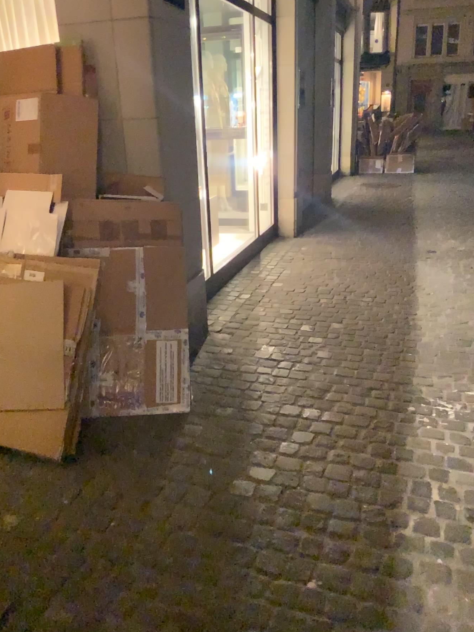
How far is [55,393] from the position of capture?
2320 millimetres

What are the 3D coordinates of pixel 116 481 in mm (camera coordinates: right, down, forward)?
(-473, 651, 2213)

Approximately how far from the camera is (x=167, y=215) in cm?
276

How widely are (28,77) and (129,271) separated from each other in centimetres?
114

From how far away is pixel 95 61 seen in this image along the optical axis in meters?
2.76

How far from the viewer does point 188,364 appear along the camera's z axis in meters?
3.15

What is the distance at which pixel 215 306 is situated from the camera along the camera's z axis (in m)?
4.22

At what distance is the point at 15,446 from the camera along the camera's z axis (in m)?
2.36

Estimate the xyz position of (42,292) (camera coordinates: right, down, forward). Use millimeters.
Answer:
(-822, -98, 2372)

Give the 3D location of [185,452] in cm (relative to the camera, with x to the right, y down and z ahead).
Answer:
(-22, 58, 240)

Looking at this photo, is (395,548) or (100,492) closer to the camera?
(395,548)

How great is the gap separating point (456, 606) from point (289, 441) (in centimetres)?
97

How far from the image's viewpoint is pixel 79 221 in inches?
107

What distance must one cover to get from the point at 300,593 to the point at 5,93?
8.84ft

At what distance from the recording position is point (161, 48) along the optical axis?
2748 millimetres

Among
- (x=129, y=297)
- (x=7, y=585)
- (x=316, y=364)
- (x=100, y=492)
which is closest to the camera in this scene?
(x=7, y=585)

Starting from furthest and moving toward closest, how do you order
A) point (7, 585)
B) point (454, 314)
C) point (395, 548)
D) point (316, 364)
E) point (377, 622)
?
point (454, 314) → point (316, 364) → point (395, 548) → point (7, 585) → point (377, 622)

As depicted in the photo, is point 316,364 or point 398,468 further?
point 316,364

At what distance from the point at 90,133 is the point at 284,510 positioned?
6.48 feet

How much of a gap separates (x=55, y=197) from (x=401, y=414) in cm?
192

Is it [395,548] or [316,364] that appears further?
[316,364]

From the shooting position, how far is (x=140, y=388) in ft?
8.87

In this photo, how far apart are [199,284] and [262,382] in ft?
2.71
